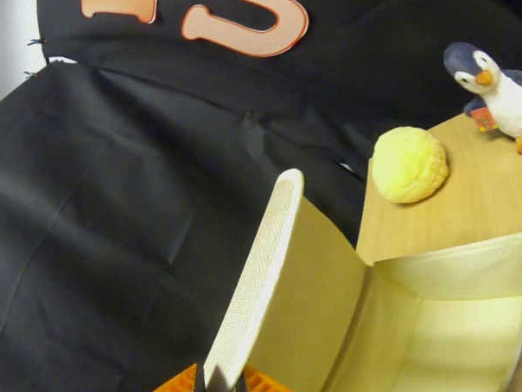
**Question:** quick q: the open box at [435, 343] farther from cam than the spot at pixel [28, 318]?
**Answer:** No

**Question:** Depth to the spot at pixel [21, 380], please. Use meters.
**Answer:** 0.397 m

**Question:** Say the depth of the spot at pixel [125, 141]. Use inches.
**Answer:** 34.5 in

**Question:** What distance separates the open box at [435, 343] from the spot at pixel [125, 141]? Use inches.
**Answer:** 40.0 in

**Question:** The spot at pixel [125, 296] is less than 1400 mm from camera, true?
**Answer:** Yes

